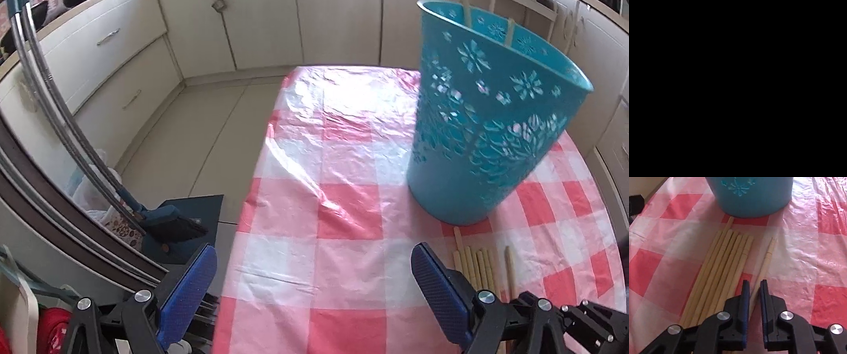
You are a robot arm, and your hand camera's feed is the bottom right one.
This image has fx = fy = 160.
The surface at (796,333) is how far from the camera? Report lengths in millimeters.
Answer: 64 mm
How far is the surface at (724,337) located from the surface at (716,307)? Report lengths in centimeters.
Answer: 6.2 cm
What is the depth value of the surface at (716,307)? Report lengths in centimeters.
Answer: 13.2 cm
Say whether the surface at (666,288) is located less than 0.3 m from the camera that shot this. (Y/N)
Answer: Y
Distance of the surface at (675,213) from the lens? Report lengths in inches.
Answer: 8.4 in
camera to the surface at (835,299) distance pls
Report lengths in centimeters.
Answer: 11.1 cm
